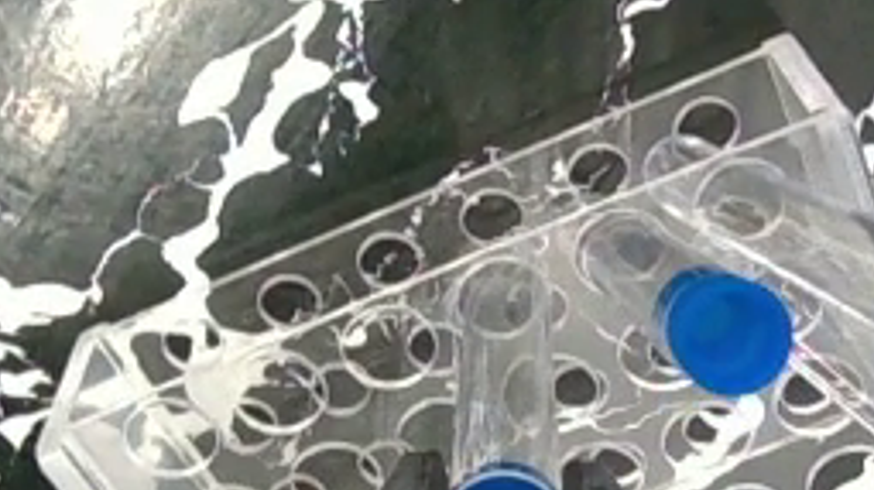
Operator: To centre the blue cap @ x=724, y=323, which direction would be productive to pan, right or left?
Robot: Right.
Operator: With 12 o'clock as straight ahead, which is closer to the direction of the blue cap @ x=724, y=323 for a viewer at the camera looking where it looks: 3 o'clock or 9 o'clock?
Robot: 3 o'clock.
